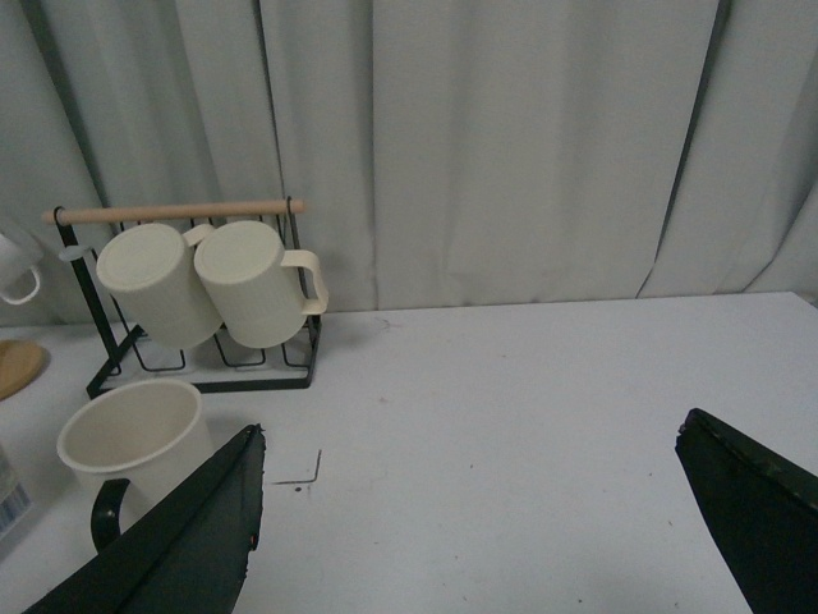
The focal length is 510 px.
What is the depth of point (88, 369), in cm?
56.4
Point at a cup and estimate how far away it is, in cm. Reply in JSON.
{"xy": [243, 262], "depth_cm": 42.7}
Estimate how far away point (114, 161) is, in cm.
51.7
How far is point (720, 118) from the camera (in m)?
0.50
